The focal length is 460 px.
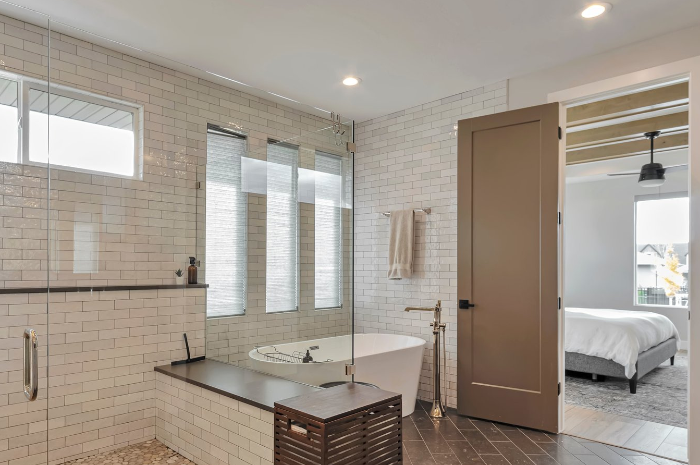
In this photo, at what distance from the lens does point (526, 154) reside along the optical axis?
379 cm

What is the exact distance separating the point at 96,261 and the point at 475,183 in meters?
3.01

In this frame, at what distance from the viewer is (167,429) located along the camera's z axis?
2.50 metres

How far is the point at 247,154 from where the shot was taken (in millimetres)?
2908

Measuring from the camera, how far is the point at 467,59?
12.0ft

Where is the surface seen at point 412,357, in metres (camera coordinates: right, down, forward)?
(0.52, 1.08, 3.90)

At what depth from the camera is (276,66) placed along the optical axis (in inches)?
144

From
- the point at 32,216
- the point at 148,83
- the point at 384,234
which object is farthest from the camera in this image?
the point at 384,234

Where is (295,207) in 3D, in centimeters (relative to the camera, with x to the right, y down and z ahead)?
(-34, -14, 284)

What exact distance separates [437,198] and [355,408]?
106 inches

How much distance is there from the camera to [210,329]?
2.89 meters

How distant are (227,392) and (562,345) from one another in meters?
2.58

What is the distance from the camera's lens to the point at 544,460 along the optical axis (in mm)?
2997

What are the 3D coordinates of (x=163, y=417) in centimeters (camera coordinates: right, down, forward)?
(-106, 105, 247)

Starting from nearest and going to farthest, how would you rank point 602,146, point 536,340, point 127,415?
point 127,415, point 536,340, point 602,146

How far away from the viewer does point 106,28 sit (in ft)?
9.84

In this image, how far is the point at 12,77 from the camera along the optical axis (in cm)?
182

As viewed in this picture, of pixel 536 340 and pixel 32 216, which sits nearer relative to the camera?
pixel 32 216

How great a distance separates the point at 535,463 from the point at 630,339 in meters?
2.63

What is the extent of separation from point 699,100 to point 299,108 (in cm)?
253

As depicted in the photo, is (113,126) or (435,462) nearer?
(113,126)

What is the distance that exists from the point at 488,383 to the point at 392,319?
1141 millimetres

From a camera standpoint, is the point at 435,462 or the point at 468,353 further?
the point at 468,353
